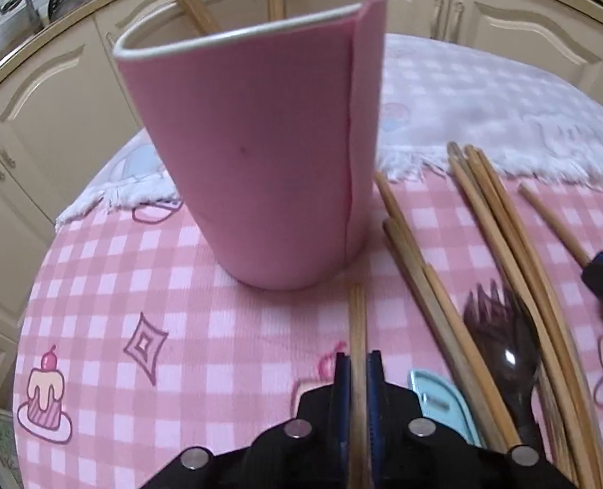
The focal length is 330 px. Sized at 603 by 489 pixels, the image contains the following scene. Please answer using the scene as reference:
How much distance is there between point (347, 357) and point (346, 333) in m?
0.02

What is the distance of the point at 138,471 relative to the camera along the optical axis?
0.345 feet

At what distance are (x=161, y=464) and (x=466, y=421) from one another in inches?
4.87

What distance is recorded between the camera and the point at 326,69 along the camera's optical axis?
6.8 cm

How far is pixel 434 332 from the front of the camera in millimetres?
125

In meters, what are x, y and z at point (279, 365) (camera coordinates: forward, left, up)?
(0.127, 0.010, -0.048)

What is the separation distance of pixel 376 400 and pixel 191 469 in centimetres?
5.5

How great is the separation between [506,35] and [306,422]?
79.2 centimetres

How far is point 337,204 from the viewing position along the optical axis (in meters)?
0.11

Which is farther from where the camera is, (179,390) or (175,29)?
(179,390)

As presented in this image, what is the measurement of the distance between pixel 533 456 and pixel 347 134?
9.6 cm

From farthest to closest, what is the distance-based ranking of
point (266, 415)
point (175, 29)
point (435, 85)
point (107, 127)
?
point (107, 127) > point (435, 85) > point (266, 415) > point (175, 29)

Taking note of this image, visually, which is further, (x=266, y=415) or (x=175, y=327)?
(x=175, y=327)

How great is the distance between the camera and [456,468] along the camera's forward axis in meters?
0.05

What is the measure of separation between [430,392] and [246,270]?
8.8cm

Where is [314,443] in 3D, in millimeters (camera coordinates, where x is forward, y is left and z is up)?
(72, -2, -49)

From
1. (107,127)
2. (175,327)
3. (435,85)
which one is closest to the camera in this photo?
(175,327)

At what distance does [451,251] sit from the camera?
145 millimetres

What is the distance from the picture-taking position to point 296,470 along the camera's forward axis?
0.06m

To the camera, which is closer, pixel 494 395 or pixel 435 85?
pixel 494 395

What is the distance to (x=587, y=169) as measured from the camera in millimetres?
163

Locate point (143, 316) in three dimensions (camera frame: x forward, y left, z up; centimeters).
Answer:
(14.6, 7.8, -3.2)

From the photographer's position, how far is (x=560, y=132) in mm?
187
